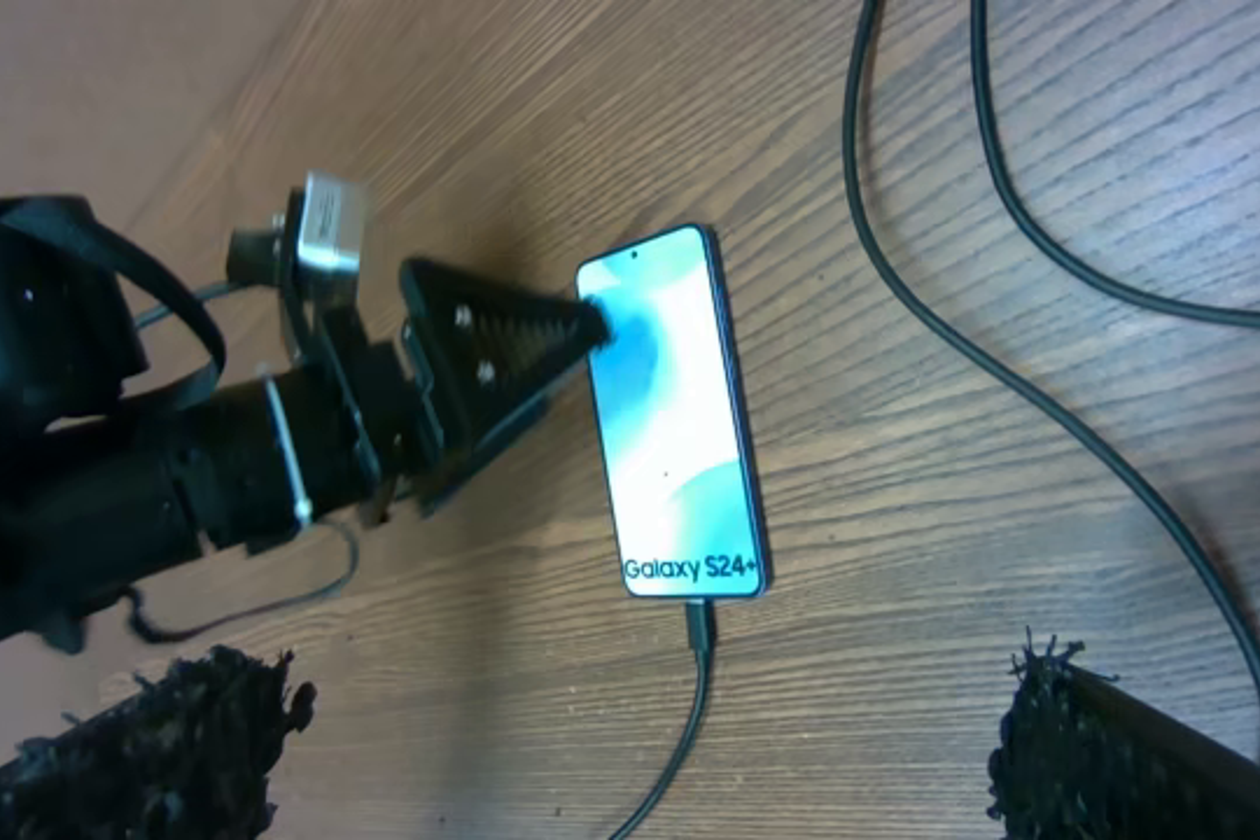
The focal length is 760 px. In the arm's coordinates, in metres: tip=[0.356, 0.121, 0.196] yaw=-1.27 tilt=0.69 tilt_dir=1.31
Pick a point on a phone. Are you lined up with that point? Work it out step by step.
Phone: at (666, 372)
Spot straight below the gripper: (991, 480)
Gap right in the image ≈ -0.133 m
Gap up in the image ≈ 0.035 m
Image right, in the arm's axes = (cos(yaw), sin(yaw)) = (cos(-1.27), sin(-1.27)) = (0.296, -0.955)
Image up, in the arm's axes = (-sin(yaw), cos(yaw)) = (0.955, 0.296)
Move = gap right × image right + gap up × image up = -0.133 × (0.296, -0.955) + 0.035 × (0.955, 0.296) = (-0.006, 0.137) m
New position = tip + move = (0.356, 0.121) + (-0.006, 0.137) = (0.350, 0.258) m
Length of the move = √((-0.006)² + 0.137²) = 0.137 m
Lined up (within 0.02 m)? 0.137 ≥ 0.02, so no
